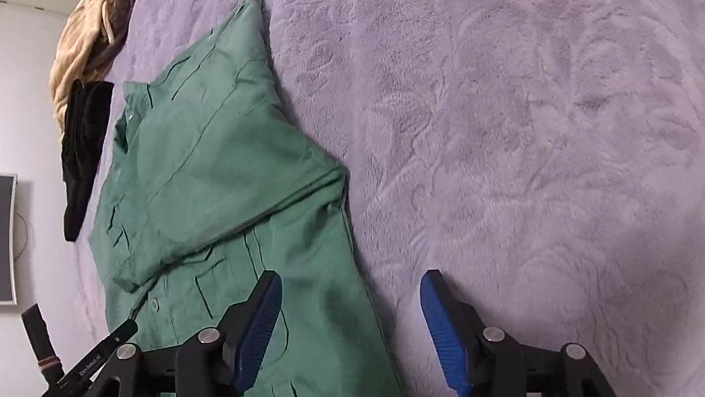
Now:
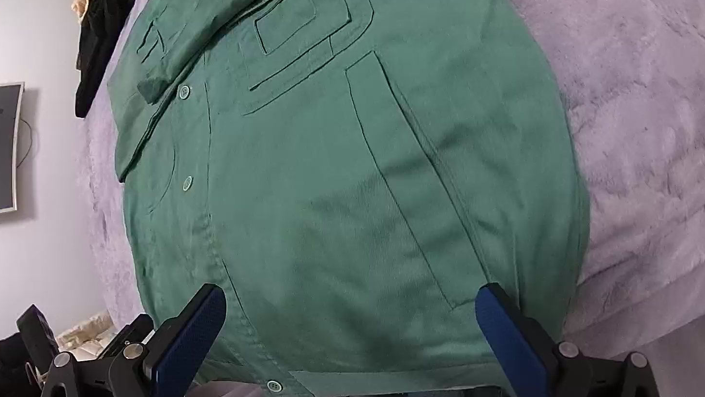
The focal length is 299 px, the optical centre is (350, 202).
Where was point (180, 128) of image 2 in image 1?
[157, 337]
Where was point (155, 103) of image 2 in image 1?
[132, 293]
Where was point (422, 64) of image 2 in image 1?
out of view
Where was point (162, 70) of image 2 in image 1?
[131, 272]
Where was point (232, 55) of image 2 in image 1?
[184, 300]
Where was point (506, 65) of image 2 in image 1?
out of view
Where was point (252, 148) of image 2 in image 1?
out of view
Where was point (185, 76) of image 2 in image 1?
[152, 287]
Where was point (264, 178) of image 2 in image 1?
out of view
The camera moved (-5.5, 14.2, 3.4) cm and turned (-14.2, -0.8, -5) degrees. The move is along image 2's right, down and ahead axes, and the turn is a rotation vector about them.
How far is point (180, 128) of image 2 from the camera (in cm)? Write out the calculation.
Same point in image 1: (157, 337)
Lens distortion: too large to triangulate
Depth by eye ≈ 26.6 cm
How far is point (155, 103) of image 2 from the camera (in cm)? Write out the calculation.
Same point in image 1: (132, 293)
Lens distortion: too large to triangulate
Depth by eye ≈ 30.2 cm
